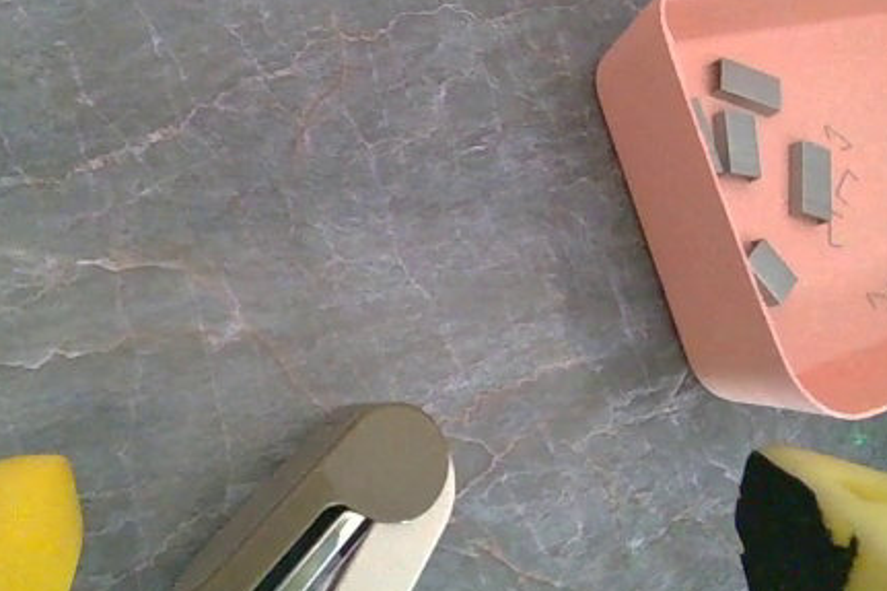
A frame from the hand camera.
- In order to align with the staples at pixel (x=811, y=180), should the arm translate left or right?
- Right
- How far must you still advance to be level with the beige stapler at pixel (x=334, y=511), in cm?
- 5.9 centimetres
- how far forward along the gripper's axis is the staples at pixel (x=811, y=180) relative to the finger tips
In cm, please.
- 18.1 centimetres
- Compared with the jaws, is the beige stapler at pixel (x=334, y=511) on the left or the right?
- Left
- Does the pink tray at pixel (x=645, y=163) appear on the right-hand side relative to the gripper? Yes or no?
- Yes
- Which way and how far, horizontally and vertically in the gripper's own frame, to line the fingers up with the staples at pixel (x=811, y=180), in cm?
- Right by 13.7 centimetres and down by 4.3 centimetres
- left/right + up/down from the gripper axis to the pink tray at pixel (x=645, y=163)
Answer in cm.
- Right by 7.0 centimetres and down by 2.5 centimetres
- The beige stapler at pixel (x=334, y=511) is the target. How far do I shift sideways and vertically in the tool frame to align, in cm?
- Left by 1.5 centimetres and down by 6.8 centimetres
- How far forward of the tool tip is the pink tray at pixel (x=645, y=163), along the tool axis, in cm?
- 15.2 centimetres
